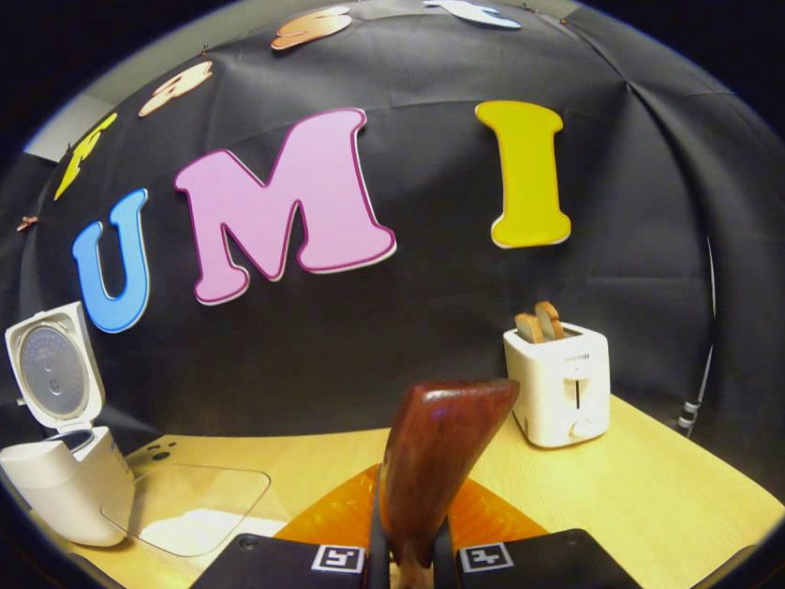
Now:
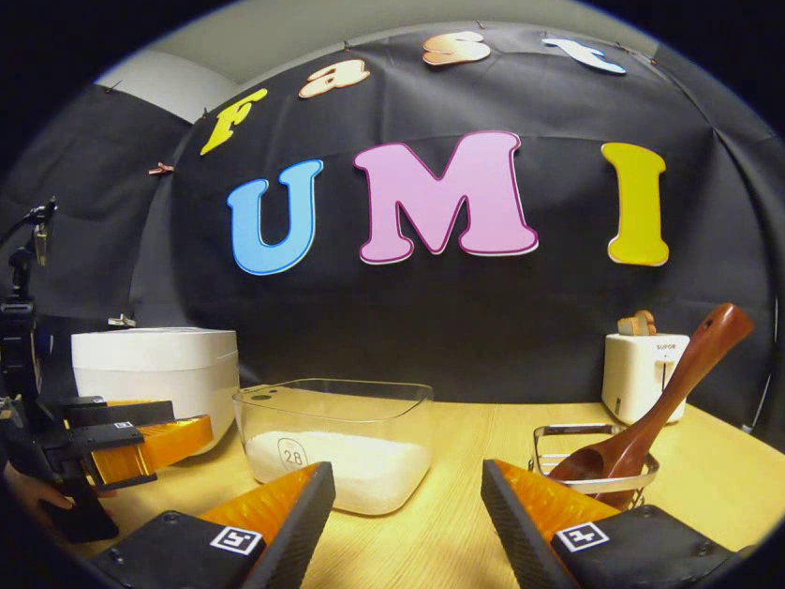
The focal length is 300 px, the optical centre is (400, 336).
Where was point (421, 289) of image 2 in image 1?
[272, 322]
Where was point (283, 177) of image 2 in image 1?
[113, 216]
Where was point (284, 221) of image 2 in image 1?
[121, 268]
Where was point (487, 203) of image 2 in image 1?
[326, 205]
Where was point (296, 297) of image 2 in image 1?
[158, 350]
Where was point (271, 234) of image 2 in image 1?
[113, 285]
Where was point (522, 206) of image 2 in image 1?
[370, 201]
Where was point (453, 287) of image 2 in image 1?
[309, 313]
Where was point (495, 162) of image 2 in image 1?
[333, 150]
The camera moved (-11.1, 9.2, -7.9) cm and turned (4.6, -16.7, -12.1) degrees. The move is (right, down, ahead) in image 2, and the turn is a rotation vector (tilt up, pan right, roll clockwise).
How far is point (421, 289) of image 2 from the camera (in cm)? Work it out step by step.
Match in image 1: (272, 322)
Lens distortion: too large to triangulate
Depth: about 60.3 cm
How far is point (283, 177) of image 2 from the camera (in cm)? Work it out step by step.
Match in image 1: (113, 216)
Lens distortion: too large to triangulate
Depth: about 61.9 cm
